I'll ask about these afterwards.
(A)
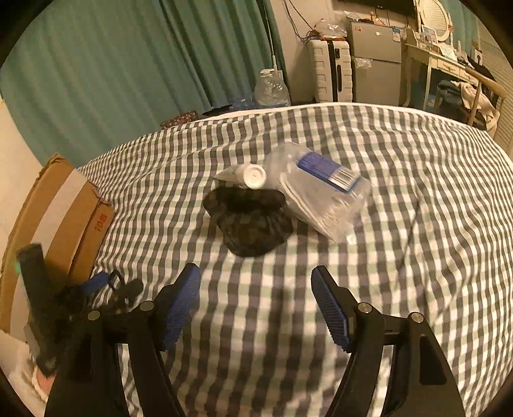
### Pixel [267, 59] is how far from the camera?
1.348 meters.

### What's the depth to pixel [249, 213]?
0.157 meters.

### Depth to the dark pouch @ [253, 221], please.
0.158 meters.

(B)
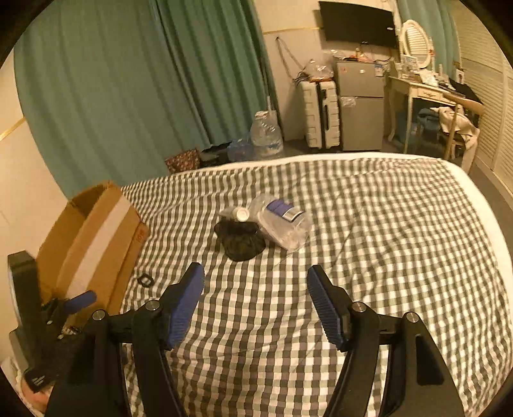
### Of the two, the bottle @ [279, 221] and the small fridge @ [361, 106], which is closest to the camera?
The bottle.

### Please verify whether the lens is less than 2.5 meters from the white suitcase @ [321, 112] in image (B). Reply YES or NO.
YES.

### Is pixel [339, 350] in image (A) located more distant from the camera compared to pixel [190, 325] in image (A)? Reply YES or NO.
NO.

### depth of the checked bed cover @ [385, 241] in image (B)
0.249 meters.

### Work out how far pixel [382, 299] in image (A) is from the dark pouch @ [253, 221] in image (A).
0.125 meters.

